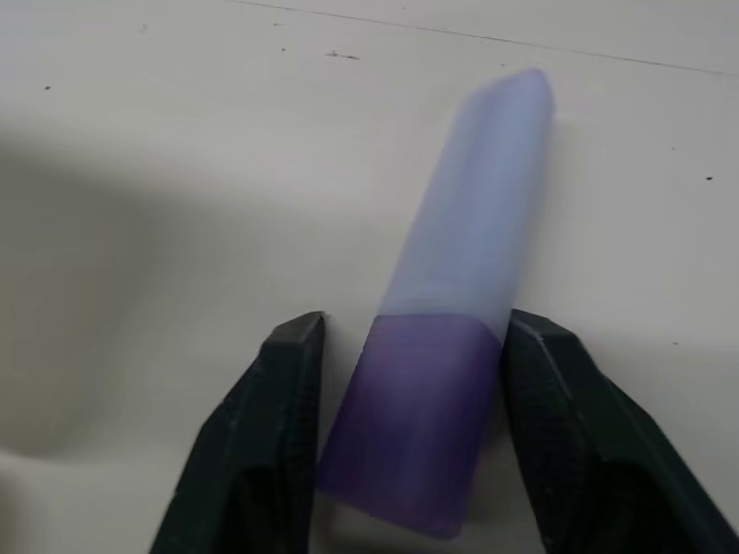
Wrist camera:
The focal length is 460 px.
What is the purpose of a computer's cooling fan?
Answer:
A cooling fan moves air through the computer to prevent its components from overheating.
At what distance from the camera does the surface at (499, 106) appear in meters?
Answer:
0.112
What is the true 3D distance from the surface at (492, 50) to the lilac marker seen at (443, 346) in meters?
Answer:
0.112
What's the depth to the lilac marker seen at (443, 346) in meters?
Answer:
0.082
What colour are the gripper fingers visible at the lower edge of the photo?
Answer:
Black
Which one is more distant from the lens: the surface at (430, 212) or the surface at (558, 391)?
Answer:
surface at (430, 212)
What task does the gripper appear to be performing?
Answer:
Grasping or placing an elongated object
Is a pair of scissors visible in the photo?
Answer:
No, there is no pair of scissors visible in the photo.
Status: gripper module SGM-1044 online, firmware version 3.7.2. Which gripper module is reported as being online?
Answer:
SGM-1044
